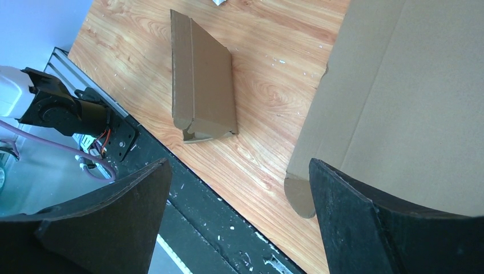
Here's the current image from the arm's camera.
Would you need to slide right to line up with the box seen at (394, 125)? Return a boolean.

True

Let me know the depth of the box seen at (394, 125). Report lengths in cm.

27.3 centimetres

